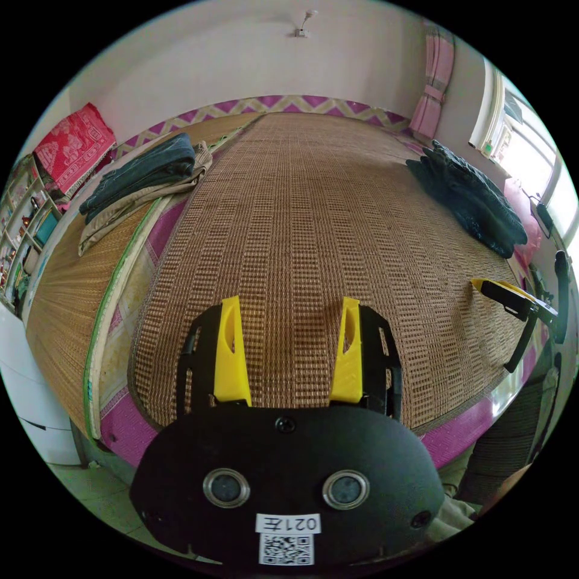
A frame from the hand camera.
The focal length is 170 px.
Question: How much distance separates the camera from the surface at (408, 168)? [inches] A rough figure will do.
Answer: approx. 15 inches

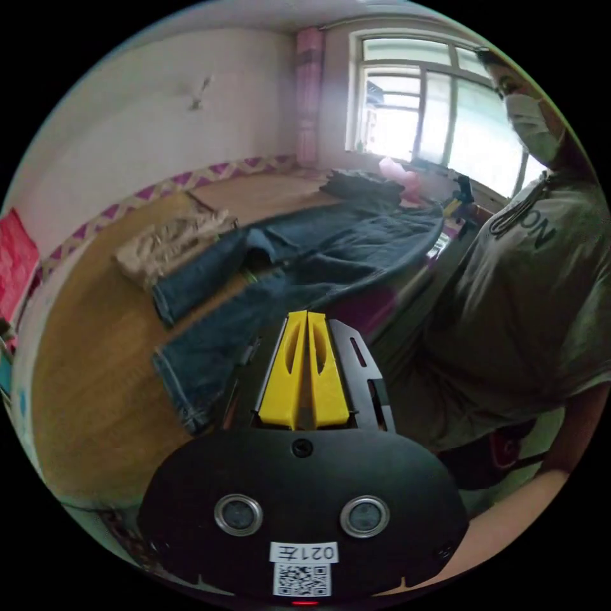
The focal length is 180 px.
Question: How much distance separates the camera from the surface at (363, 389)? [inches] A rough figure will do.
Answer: approx. 3 inches

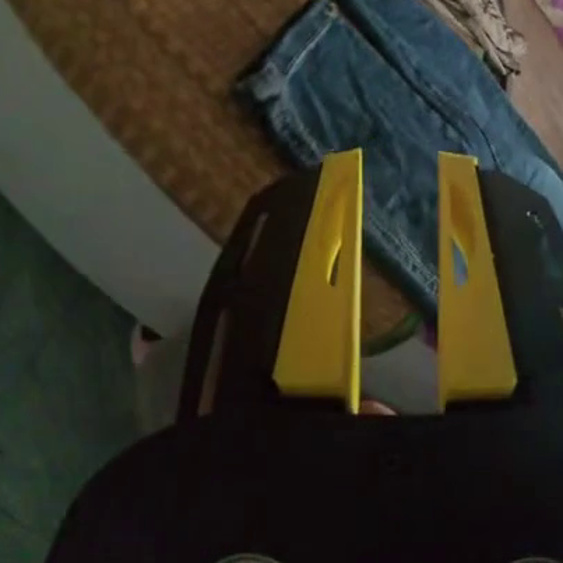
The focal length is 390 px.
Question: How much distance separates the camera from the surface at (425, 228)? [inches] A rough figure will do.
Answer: approx. 11 inches

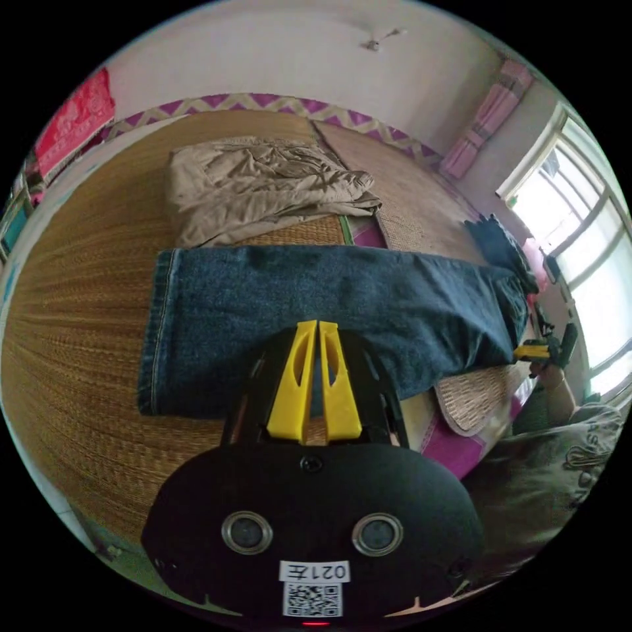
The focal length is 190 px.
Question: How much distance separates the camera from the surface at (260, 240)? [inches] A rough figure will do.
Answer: approx. 9 inches

